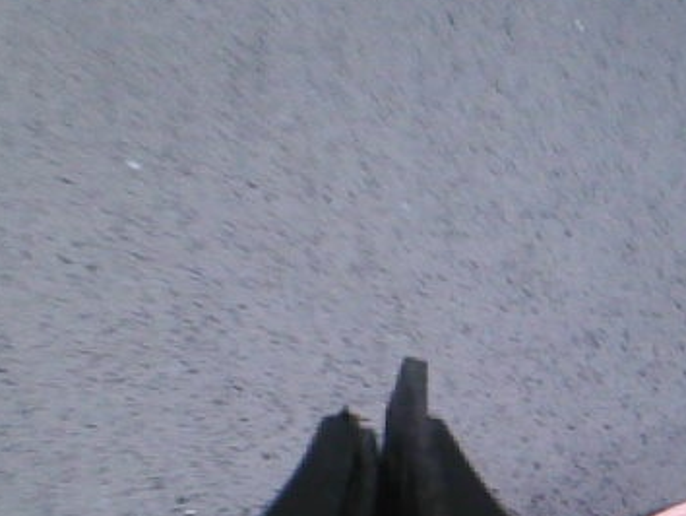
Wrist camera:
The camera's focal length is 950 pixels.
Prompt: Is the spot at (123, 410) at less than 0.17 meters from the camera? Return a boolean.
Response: false

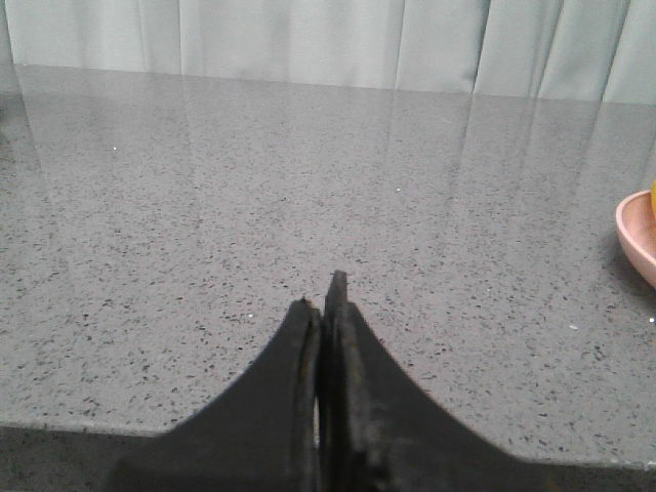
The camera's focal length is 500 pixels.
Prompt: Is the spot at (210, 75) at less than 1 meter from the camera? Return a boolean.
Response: true

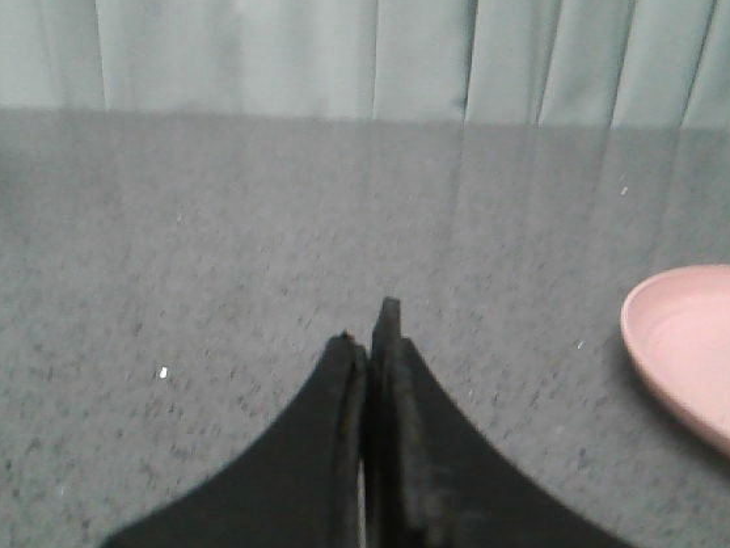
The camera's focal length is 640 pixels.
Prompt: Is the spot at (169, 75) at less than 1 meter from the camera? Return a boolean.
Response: true

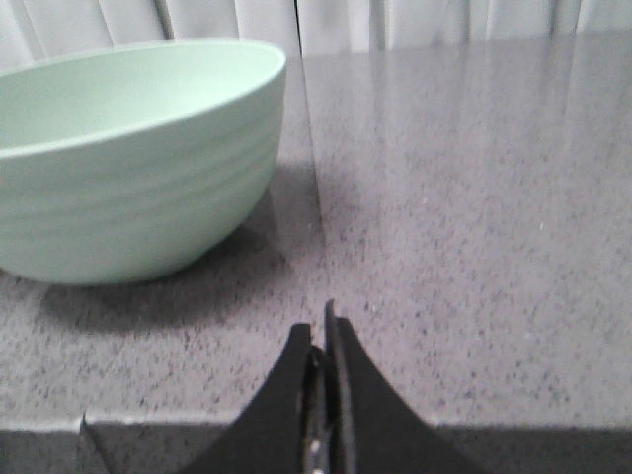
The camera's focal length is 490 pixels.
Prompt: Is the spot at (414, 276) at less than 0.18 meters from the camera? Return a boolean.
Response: false

